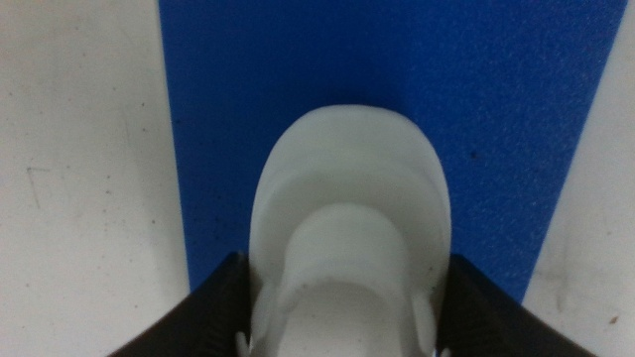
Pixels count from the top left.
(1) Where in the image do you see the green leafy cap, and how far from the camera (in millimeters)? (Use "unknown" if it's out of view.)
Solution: unknown
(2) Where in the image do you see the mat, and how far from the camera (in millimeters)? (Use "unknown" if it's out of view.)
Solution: (x=496, y=118), 114mm
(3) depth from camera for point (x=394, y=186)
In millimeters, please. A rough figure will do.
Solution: 106
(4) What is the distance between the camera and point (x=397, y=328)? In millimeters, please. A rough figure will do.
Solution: 98
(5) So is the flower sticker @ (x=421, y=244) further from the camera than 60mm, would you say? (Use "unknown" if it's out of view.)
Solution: unknown
